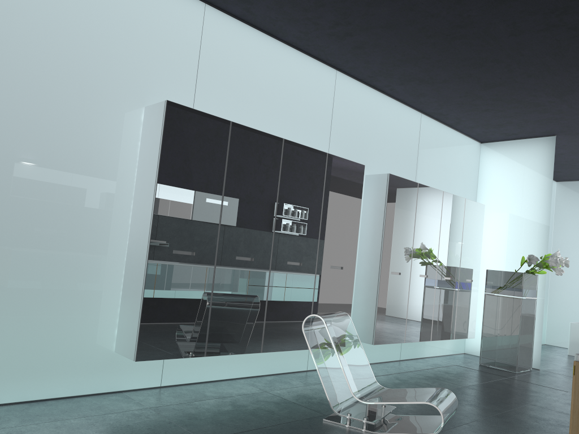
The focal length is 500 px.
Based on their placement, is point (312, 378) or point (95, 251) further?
point (312, 378)

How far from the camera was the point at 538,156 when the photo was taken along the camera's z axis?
831 centimetres

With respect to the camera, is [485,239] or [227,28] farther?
[485,239]

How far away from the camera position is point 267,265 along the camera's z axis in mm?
5097

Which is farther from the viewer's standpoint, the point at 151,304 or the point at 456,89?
the point at 456,89

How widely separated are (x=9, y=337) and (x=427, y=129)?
634 cm

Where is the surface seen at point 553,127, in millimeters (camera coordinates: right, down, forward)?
(4098, -1562, 7788)

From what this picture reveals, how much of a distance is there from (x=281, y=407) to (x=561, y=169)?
28.8 ft

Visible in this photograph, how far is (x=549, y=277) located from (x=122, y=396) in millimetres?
10373

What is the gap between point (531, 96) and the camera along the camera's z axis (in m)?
6.61

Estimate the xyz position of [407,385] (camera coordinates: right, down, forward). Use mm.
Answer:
(1384, 1853, 5886)

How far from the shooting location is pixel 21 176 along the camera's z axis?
12.7ft

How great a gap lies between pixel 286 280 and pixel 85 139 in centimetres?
239

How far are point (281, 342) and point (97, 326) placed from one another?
186 cm

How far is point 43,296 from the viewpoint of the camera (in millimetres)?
4005

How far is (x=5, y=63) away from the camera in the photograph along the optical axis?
149 inches

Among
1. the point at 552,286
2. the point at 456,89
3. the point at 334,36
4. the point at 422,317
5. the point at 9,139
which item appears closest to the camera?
the point at 9,139

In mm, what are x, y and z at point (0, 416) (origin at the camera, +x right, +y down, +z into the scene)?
(-2060, 1349, 3578)

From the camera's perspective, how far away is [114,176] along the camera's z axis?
14.4 ft

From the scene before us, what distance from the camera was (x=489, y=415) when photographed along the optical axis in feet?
16.3

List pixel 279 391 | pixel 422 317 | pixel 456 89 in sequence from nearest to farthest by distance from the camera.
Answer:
pixel 279 391 → pixel 456 89 → pixel 422 317

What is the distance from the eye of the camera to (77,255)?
13.7 ft

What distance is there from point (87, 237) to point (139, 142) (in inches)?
38.3
